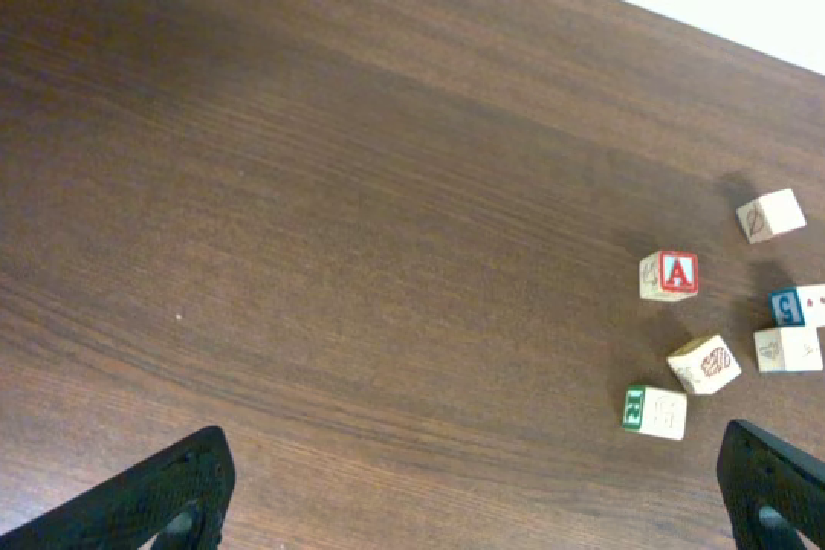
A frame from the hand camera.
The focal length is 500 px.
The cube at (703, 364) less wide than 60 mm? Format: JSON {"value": true}
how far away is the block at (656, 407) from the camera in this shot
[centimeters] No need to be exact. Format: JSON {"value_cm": 33}
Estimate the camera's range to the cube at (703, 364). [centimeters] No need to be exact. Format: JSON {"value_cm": 34}
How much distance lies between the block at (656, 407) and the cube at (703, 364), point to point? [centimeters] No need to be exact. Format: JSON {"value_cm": 5}
